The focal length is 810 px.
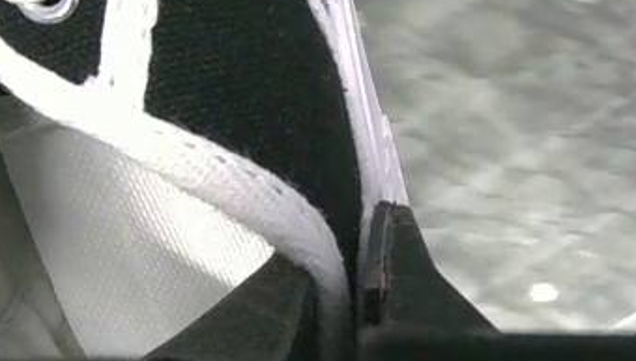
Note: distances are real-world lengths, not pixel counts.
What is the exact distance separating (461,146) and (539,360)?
8.39 inches

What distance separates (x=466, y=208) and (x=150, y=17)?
0.540ft

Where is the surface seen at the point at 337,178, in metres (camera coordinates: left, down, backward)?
(-0.003, 0.000, -0.120)

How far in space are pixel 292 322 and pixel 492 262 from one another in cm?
18.0

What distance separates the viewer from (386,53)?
0.755ft

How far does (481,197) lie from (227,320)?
0.560 ft

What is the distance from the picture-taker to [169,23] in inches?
4.09

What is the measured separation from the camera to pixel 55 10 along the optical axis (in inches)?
4.00

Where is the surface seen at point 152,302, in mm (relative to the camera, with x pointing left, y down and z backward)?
(31, 23, -163)

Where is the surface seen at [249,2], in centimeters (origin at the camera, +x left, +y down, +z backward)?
(0.9, -2.4, -10.9)

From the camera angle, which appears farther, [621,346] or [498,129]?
[498,129]

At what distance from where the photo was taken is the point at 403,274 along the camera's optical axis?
0.339 ft

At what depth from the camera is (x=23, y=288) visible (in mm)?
148

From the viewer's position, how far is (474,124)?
0.24m

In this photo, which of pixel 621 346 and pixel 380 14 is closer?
pixel 621 346

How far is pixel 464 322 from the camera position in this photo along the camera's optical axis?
0.09m

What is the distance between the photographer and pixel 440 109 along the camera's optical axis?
23.8 cm

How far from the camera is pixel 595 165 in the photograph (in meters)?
0.25

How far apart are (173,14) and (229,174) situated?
0.071ft
